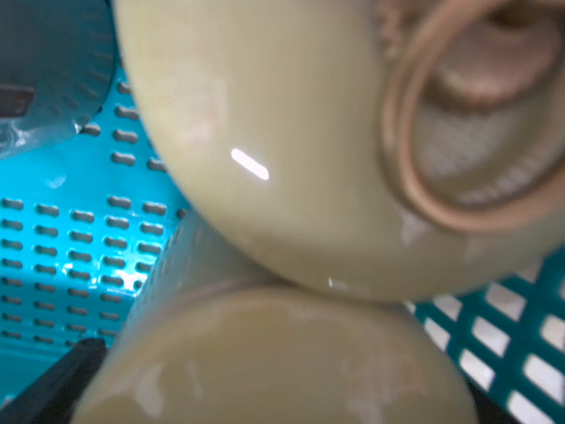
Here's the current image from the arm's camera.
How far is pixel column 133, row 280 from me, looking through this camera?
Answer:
Approximately 0.14 m.
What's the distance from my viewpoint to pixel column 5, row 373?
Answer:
Close to 0.13 m.
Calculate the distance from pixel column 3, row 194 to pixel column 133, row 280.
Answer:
Estimated: 0.07 m.
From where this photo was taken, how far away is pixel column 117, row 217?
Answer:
Maybe 0.13 m.
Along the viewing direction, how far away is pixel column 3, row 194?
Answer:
Around 0.12 m.
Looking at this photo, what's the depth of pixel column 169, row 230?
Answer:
About 0.13 m.
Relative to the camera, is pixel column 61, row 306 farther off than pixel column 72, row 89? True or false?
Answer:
True
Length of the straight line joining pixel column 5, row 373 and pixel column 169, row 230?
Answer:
That's roughly 0.10 m.
